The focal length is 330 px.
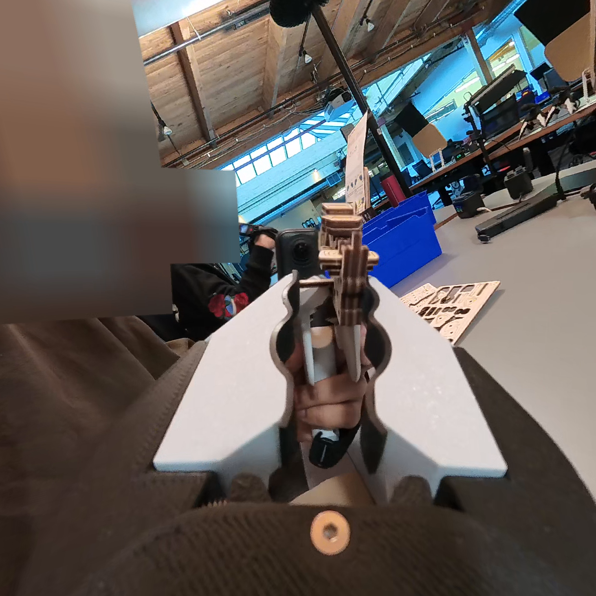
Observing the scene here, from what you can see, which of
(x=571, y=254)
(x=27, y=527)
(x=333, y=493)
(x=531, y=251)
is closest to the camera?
(x=27, y=527)

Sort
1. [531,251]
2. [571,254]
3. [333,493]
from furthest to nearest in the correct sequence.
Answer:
[531,251] > [571,254] > [333,493]

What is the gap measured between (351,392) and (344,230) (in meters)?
0.14

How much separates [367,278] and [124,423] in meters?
0.09

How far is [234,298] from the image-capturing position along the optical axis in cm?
107.0

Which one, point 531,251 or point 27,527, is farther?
point 531,251

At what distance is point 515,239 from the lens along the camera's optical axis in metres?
0.50

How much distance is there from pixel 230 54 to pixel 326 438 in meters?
5.45

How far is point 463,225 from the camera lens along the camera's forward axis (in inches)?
30.71

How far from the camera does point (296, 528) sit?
50mm

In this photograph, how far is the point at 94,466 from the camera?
6.6 centimetres

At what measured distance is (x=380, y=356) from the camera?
9.7cm

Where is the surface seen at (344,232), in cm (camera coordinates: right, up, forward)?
(2.2, 2.9, 14.6)

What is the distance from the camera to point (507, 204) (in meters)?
0.73

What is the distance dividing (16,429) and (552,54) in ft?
7.71

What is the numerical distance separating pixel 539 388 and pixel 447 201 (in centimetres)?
364.5

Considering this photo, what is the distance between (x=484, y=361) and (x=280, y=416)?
27.8 cm

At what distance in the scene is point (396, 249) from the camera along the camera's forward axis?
0.65 m

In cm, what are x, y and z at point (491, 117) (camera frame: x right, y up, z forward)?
(175.2, 161.7, 279.8)

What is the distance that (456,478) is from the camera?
0.190ft

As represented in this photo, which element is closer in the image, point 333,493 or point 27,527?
point 27,527

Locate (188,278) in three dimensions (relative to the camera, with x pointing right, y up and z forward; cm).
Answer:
(-33.5, 6.0, 108.4)
